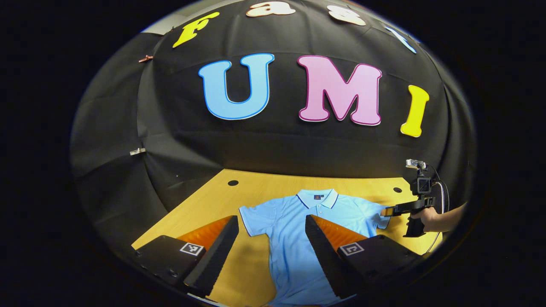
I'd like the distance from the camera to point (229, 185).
59.1cm
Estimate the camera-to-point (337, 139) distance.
49.7cm
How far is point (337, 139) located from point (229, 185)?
51.6cm
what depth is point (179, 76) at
45.7cm
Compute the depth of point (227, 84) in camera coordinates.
45.8cm
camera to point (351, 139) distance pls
48.3cm
